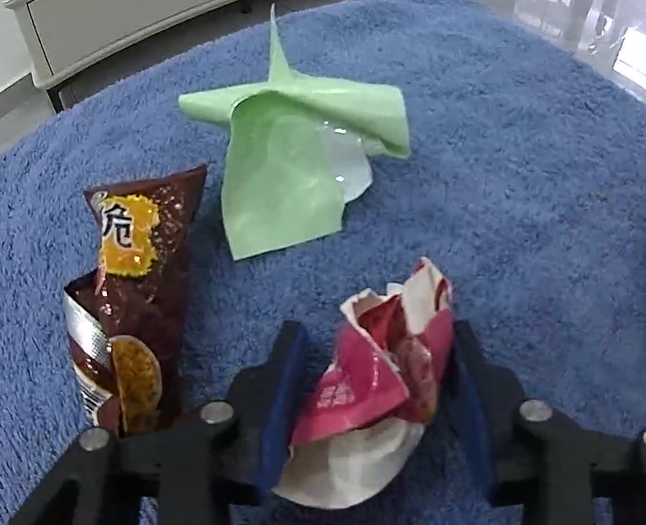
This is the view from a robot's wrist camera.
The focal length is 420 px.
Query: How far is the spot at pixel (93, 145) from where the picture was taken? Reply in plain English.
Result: The distance from the camera to the spot at pixel (93, 145) is 194 millimetres.
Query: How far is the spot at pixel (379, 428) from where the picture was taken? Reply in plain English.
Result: The distance from the camera to the spot at pixel (379, 428) is 97 millimetres.
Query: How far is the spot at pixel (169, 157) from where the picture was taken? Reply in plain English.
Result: The distance from the camera to the spot at pixel (169, 157) is 184 millimetres.
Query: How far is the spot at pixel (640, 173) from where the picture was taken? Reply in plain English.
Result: The distance from the camera to the spot at pixel (640, 173) is 163 millimetres.
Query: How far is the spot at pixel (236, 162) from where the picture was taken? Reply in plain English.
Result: The distance from the camera to the spot at pixel (236, 162) is 142 millimetres.
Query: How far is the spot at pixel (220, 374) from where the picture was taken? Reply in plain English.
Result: The distance from the camera to the spot at pixel (220, 374) is 130 millimetres.
